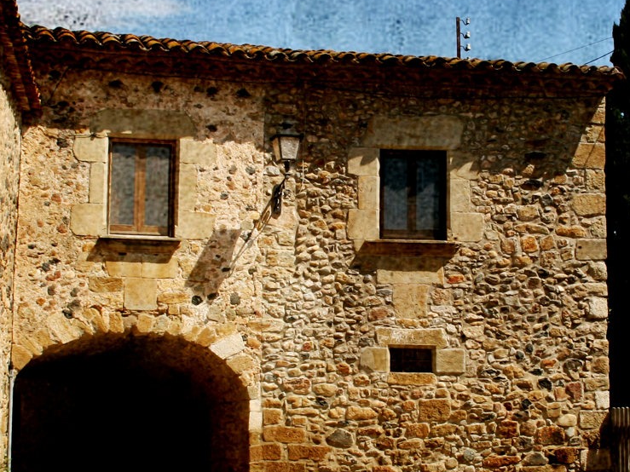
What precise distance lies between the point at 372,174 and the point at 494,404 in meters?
3.18

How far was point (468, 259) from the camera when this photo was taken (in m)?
12.8

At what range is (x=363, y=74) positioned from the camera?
41.8 ft

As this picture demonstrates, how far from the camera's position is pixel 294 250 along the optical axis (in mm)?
12574

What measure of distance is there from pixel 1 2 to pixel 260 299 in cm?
454

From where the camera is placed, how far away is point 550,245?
13.0 meters

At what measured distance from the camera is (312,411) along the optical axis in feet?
40.4

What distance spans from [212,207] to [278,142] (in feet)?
3.61

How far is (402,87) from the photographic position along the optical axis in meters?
12.9

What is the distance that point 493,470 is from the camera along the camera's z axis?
12.5 m

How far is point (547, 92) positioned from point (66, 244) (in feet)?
20.1

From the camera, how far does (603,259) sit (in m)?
13.0

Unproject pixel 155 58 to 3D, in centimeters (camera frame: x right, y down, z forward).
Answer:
(-181, -203, 1231)

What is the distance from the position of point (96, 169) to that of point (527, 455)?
614 cm

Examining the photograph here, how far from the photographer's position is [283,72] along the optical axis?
12637mm

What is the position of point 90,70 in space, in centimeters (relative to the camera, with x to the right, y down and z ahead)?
(-255, -189, 1238)

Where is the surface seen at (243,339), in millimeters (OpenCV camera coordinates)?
(-826, 1216, 12299)

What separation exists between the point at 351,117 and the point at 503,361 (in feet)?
11.6
